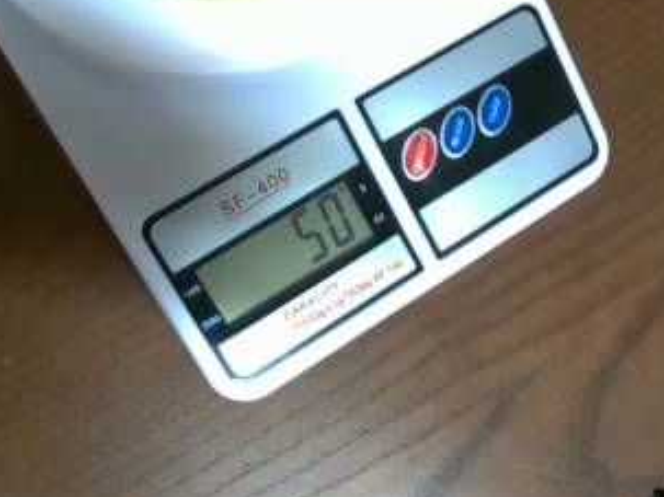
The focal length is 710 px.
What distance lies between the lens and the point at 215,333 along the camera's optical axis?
0.667ft

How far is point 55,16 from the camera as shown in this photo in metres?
0.186

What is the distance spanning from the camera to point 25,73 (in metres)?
0.192

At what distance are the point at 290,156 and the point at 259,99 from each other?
0.060 ft

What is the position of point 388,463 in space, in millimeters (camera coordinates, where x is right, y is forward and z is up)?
(19, 230, -70)

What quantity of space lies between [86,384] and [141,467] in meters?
0.031

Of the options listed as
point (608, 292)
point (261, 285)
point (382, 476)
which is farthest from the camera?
point (608, 292)

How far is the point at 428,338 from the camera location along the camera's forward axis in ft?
0.776

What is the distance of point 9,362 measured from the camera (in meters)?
0.207

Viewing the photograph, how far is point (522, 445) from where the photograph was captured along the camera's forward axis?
0.791 feet

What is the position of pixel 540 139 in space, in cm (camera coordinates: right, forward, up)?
(6.6, 23.2, 3.5)

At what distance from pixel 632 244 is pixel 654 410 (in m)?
0.060

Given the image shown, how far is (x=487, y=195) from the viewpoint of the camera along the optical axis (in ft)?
0.746

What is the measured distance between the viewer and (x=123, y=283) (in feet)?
0.710

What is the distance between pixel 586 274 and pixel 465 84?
0.081 meters

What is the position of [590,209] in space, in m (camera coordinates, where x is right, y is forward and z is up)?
(0.091, 0.254, 0.014)

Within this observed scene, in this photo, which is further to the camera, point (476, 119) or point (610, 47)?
point (610, 47)

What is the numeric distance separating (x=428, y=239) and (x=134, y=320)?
0.094 metres

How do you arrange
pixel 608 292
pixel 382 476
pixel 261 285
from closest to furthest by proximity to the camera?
1. pixel 261 285
2. pixel 382 476
3. pixel 608 292

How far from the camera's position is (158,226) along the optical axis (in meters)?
0.199

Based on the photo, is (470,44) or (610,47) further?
(610,47)

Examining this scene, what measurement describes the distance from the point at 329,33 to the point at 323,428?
0.121 m

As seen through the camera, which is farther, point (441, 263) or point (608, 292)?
point (608, 292)
